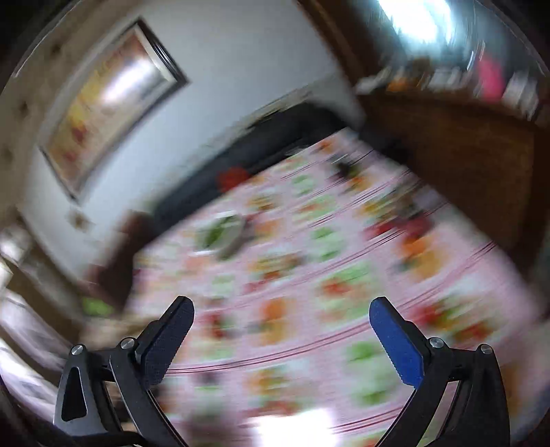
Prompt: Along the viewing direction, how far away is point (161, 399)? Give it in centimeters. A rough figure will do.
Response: It's 27 centimetres away.

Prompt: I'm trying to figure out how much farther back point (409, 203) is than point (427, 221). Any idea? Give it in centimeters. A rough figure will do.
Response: Around 7 centimetres deeper.

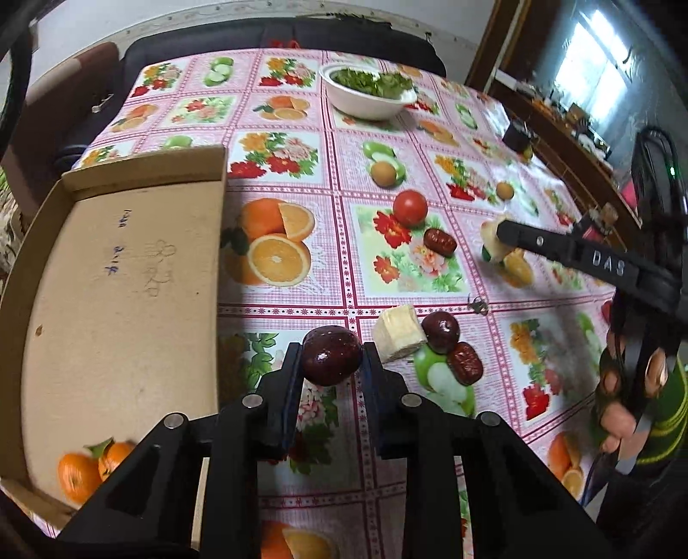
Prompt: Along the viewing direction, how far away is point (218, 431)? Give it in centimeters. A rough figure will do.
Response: It's 6 centimetres away.

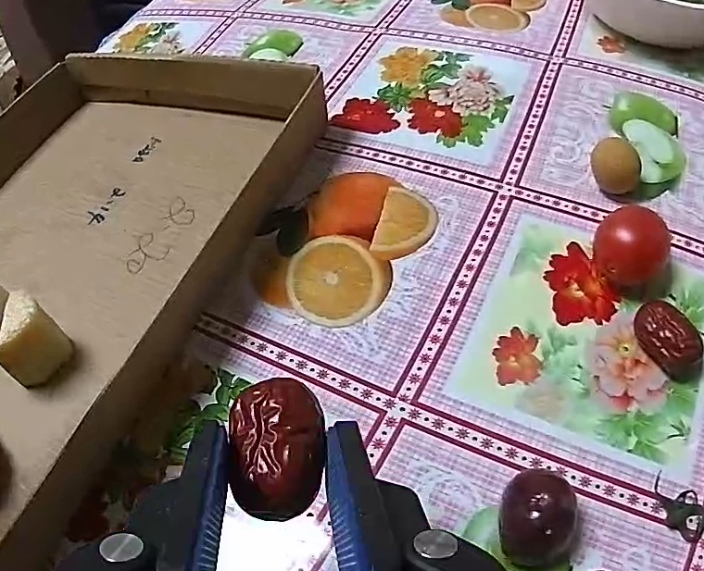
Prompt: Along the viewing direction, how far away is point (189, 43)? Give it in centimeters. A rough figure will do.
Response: It's 40 centimetres away.

